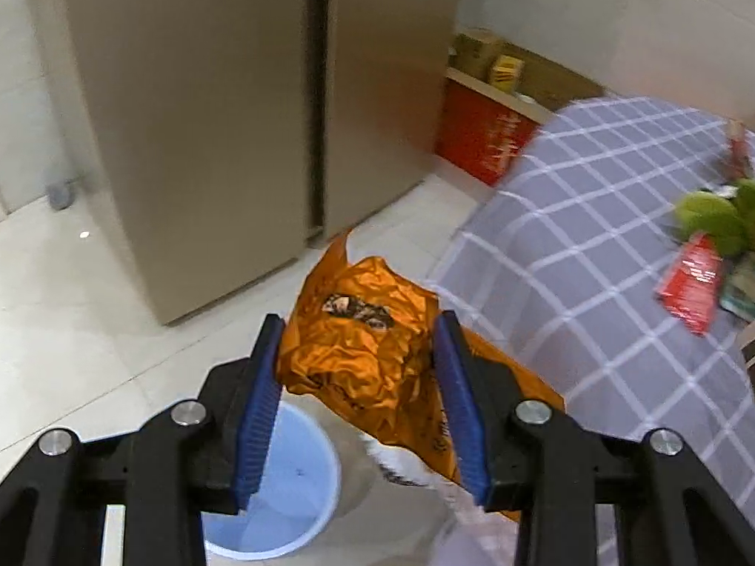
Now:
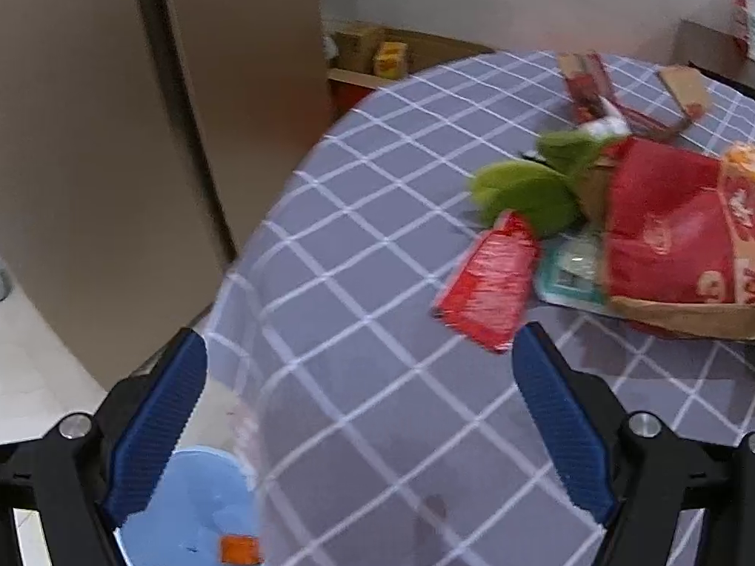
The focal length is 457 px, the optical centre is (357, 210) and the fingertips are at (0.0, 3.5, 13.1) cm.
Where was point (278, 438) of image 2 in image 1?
[559, 377]
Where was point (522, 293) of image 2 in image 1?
[714, 295]
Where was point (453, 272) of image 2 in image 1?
[669, 269]
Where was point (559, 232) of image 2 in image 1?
[731, 257]
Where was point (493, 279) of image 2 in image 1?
[698, 280]
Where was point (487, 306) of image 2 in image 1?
[695, 299]
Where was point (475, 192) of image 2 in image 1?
[679, 212]
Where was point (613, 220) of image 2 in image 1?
out of view
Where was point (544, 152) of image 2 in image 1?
[740, 192]
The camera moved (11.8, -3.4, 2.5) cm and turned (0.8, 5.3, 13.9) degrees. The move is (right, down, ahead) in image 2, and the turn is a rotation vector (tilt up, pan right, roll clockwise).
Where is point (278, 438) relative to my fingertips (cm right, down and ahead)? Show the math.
In image 1: (559, 377)
Lens distortion: too large to triangulate
Estimated depth ~ 16.1 cm
Right of the camera ~ -3.1 cm
Down from the camera ~ 8.9 cm
Offset = (right, down, depth) - fingertips = (-3.1, 8.9, 16.1) - (0.0, 3.5, 13.1) = (-3.1, 5.4, 3.0) cm
If I closed now, would that point be between the fingertips? no
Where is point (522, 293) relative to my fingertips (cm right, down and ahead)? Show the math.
In image 1: (714, 295)
Lens distortion: too large to triangulate
Estimated depth ~ 19.1 cm
Right of the camera ~ 7.3 cm
Down from the camera ~ 3.6 cm
Offset = (right, down, depth) - fingertips = (7.3, 3.6, 19.1) - (0.0, 3.5, 13.1) = (7.3, 0.1, 6.0) cm
If I closed now, would that point be between the fingertips? no
